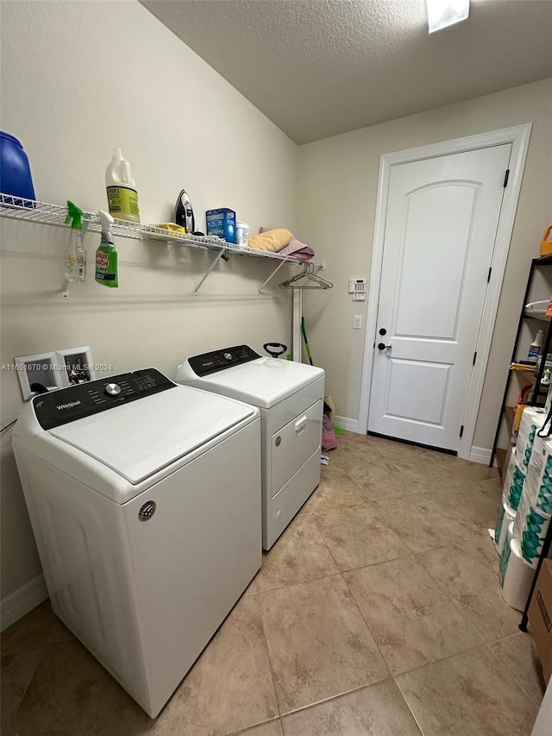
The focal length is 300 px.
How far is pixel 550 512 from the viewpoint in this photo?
3.71 ft

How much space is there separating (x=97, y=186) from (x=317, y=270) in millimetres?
1899

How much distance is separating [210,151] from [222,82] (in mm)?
434

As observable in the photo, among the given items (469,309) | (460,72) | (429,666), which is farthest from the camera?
(469,309)

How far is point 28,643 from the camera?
3.84 ft

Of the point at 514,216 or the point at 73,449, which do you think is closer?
the point at 73,449

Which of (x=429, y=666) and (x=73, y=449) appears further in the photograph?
(x=429, y=666)

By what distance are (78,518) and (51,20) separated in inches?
67.7

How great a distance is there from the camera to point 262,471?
1.42m

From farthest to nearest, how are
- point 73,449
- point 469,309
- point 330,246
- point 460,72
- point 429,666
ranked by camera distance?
point 330,246
point 469,309
point 460,72
point 429,666
point 73,449

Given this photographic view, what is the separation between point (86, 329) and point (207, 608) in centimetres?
122

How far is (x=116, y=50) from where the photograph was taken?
4.22 ft

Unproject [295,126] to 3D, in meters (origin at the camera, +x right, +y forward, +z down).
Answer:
(0.15, 2.35, -1.89)

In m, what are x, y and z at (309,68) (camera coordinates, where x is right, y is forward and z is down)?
(0.19, 1.73, -1.73)

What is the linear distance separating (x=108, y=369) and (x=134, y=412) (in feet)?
1.33

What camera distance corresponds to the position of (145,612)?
2.76 ft

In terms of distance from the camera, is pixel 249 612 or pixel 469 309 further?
pixel 469 309

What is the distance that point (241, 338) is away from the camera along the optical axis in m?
2.27

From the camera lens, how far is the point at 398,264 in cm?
245

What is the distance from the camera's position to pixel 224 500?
1.10 meters

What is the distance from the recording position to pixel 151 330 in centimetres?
159

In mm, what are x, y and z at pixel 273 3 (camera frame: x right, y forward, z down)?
(-10, 1343, -1636)

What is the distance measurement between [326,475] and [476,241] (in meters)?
2.02
